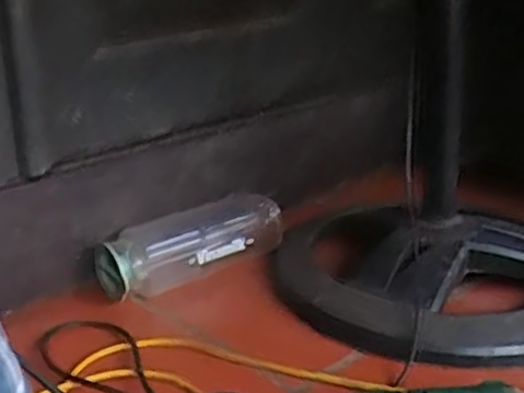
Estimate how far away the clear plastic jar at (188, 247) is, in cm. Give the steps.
Endpoints: (96, 276), (281, 217)
Real span ≈ 25.3 cm
Span in pixels = √((281 − 96)² + (276 − 217)²) = 194 px
Focal length ≈ 730 px
Depth = focal length × real span ÷ span in pixels = 730 × 25.3 ÷ 194 = 95.2 cm
